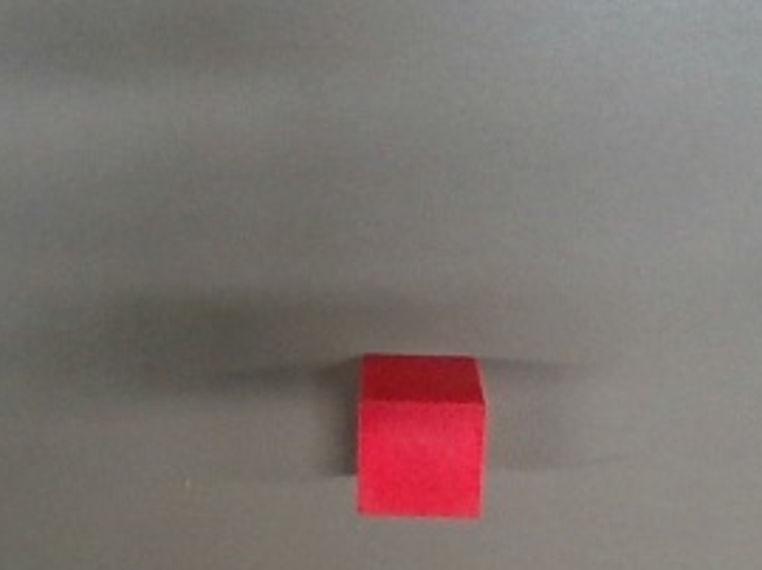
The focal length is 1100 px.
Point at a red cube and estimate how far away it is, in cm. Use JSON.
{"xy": [421, 444], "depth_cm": 30.2}
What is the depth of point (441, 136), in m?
0.314
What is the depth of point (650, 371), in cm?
33.2
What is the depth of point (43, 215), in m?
0.319
